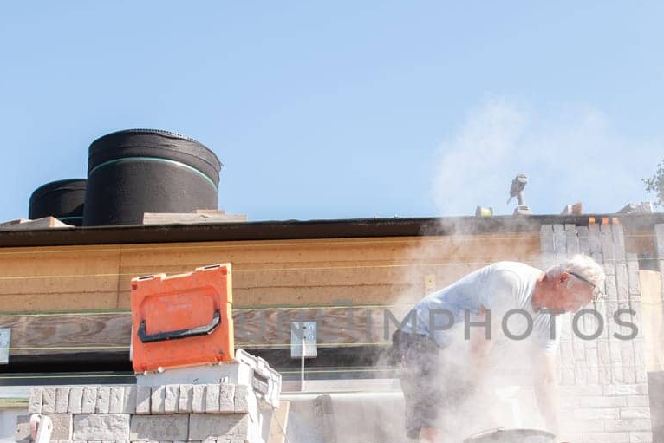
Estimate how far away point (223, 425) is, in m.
5.543
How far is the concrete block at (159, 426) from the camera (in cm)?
554.7
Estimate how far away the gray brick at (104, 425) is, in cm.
553.9
